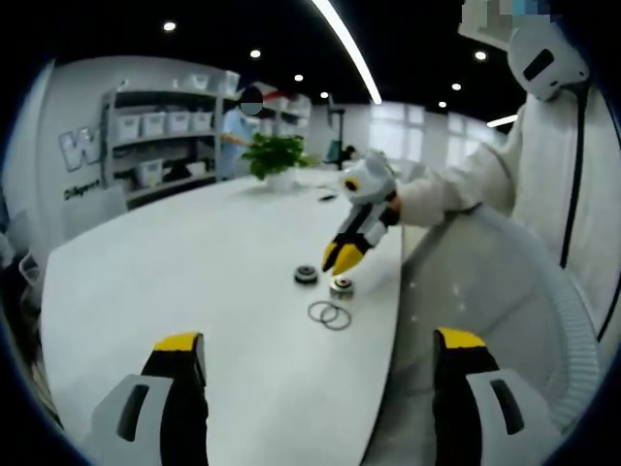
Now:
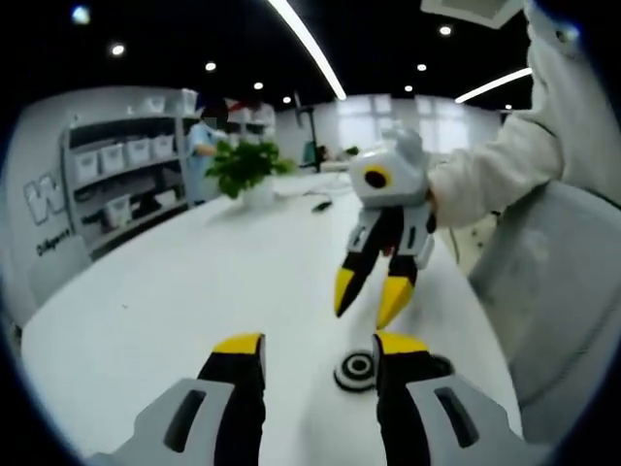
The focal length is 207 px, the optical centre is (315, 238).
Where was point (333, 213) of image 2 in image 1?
[335, 204]
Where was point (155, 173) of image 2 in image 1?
[190, 144]
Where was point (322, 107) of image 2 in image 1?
[357, 108]
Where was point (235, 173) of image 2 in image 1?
[265, 160]
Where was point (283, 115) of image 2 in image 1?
[319, 108]
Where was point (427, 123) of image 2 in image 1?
[456, 141]
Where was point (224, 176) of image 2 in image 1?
[257, 160]
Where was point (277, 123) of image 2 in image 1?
[312, 116]
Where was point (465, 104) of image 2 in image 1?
[496, 129]
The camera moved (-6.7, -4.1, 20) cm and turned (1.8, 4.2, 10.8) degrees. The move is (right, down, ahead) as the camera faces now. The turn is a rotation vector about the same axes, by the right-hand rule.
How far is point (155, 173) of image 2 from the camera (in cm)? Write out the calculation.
Same point in image 1: (190, 144)
Lens distortion: too large to triangulate
Depth ≈ 202.9 cm
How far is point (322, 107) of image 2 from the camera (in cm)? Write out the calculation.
Same point in image 1: (357, 108)
Lens distortion: too large to triangulate
Depth ≈ 469.2 cm
